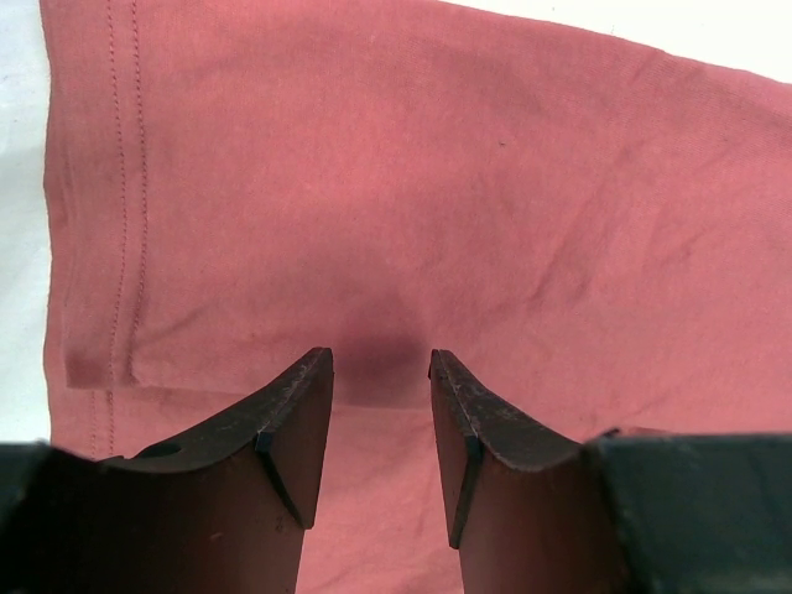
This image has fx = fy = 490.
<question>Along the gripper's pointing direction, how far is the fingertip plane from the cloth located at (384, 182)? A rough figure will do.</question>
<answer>48 millimetres</answer>
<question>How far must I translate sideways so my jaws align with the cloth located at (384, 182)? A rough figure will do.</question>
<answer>right 1 millimetre</answer>
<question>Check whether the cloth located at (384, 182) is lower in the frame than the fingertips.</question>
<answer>no</answer>
